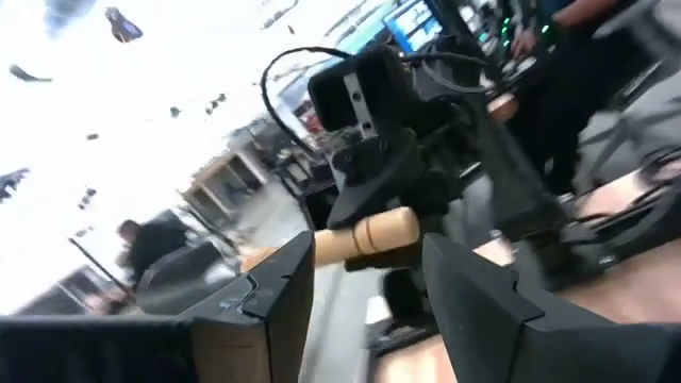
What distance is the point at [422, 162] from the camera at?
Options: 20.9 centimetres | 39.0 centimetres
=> 20.9 centimetres
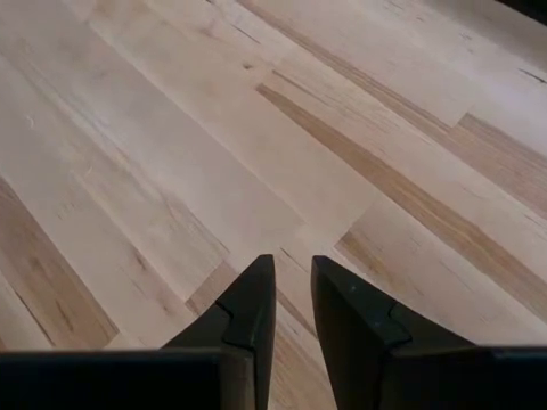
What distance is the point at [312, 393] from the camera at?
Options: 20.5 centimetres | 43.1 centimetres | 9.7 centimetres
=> 20.5 centimetres
